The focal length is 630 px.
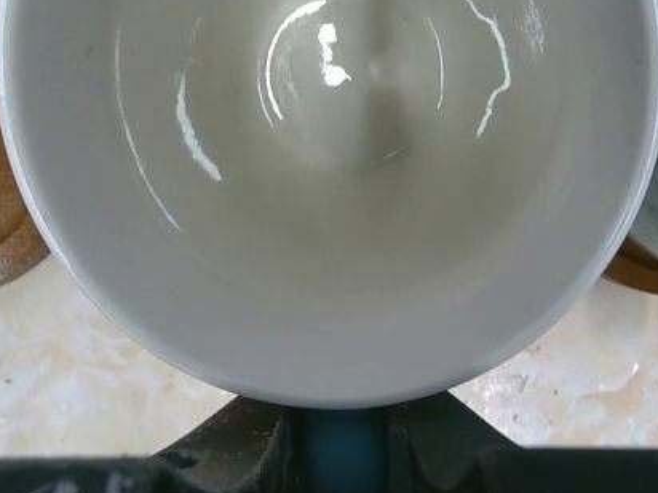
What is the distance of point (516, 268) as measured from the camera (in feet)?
0.310

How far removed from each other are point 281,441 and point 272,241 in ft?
0.128

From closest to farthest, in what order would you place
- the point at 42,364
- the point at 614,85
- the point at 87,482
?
the point at 87,482 < the point at 614,85 < the point at 42,364

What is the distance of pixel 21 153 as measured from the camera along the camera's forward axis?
0.087m

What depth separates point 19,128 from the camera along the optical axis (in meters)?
0.087

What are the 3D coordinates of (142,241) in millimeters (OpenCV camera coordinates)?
(-29, -1, 99)

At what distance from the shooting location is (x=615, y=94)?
9.0 cm

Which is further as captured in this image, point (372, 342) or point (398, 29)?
point (398, 29)

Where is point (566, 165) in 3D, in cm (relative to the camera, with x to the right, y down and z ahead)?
(3.7, -1.3, 9.6)

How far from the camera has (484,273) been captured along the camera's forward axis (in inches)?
3.84

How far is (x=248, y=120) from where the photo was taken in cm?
12.2

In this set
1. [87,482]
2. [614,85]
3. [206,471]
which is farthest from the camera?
[614,85]

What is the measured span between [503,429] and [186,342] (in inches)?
6.89

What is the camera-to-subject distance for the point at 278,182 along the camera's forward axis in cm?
12.0

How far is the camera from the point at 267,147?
122mm

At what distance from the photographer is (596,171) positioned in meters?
0.091

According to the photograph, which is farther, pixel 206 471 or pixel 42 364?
pixel 42 364

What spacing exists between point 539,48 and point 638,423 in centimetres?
18.6

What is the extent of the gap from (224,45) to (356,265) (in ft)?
0.157

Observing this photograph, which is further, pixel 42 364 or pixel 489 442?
pixel 42 364

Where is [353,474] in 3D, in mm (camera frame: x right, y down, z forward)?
(4, 35, 95)
